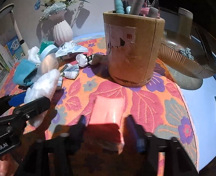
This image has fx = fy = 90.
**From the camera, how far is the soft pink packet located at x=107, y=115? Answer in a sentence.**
The camera sees the soft pink packet located at x=107, y=115 at a depth of 105 millimeters.

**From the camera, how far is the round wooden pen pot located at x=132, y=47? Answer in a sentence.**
The camera sees the round wooden pen pot located at x=132, y=47 at a depth of 105 millimeters.

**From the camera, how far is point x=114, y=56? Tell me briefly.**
The camera sees point x=114, y=56 at a depth of 131 millimeters.

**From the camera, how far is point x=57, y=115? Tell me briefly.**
The camera sees point x=57, y=115 at a depth of 136 millimeters.

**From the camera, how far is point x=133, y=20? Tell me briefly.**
The camera sees point x=133, y=20 at a depth of 78 millimeters.

